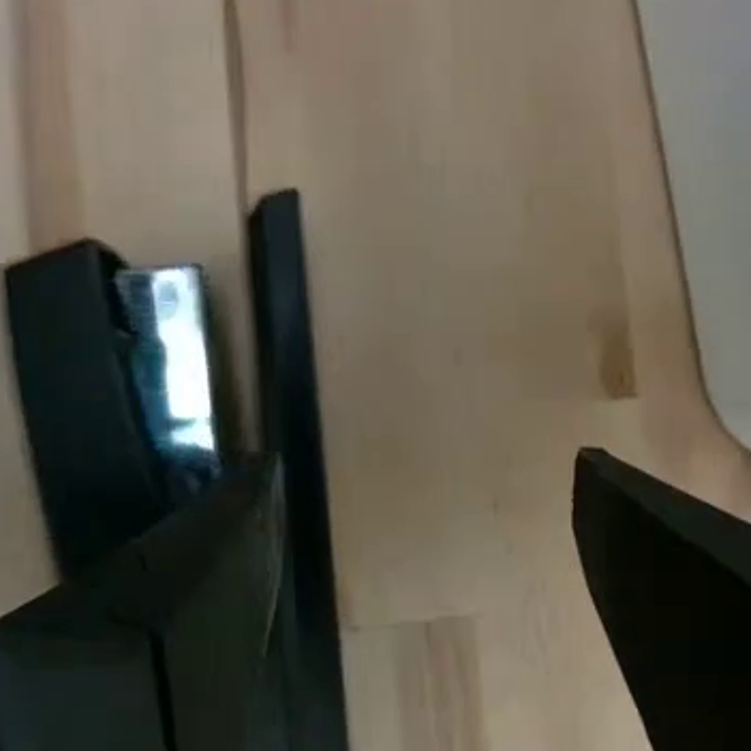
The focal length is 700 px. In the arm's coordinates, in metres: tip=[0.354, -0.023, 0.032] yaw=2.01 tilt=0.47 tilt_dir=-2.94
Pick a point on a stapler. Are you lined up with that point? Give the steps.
Stapler: pixel (125, 396)
Where the gripper would land: (400, 477)
Error right in the image ≈ -0.052 m
Error up in the image ≈ 0.016 m
Image right, in the arm's axes = (cos(yaw), sin(yaw)) = (cos(2.01), sin(2.01)) = (-0.425, 0.905)
Image up, in the arm's axes = (-sin(yaw), cos(yaw)) = (-0.905, -0.425)
Move = error right × image right + error up × image up = -0.052 × (-0.425, 0.905) + 0.016 × (-0.905, -0.425) = (0.008, -0.054) m
Target = tip + move = (0.354, -0.023) + (0.008, -0.054) = (0.362, -0.077) m
Distance to move = √(0.008² + (-0.054)²) = 0.055 m
Lined up (within 0.02 m)? 0.055 ≥ 0.02, so no
